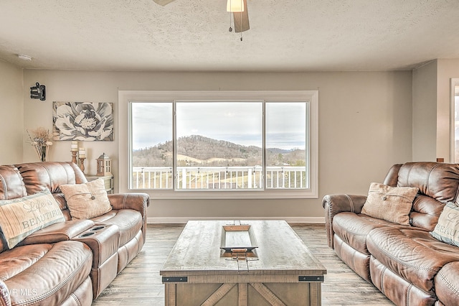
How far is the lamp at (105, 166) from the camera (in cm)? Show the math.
Endpoints: (104, 152), (104, 176)
Actual span ≈ 38.3 cm
Span in pixels = 176 − 152 = 24 px
Focal length ≈ 290 px
Depth = focal length × actual span / span in pixels = 290 × 38.3 / 24 = 462.8 cm
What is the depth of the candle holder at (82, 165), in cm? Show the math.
Endpoints: (83, 156), (82, 172)
Actual span ≈ 25.4 cm
Span in pixels = √((83 − 82)² + (172 − 156)²) = 16 px
Depth = focal length × actual span / span in pixels = 290 × 25.4 / 16 = 460.4 cm
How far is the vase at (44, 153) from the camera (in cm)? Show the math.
Endpoints: (44, 145), (43, 161)
Actual span ≈ 25.6 cm
Span in pixels = √((44 − 43)² + (161 − 145)²) = 16 px
Depth = focal length × actual span / span in pixels = 290 × 25.6 / 16 = 464.0 cm
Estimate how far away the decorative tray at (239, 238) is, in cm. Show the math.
Endpoints: (220, 246), (258, 246)
Actual span ≈ 34.0 cm
Span in pixels = 258 − 220 = 38 px
Depth = focal length × actual span / span in pixels = 290 × 34.0 / 38 = 259.5 cm
